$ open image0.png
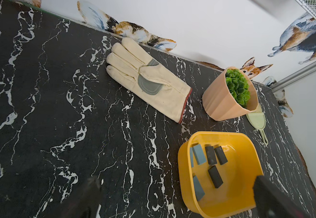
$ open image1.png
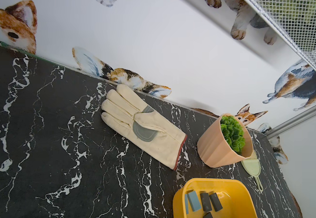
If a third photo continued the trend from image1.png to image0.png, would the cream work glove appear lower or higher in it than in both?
higher
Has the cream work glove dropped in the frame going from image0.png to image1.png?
yes
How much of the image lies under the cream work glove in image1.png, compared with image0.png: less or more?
less
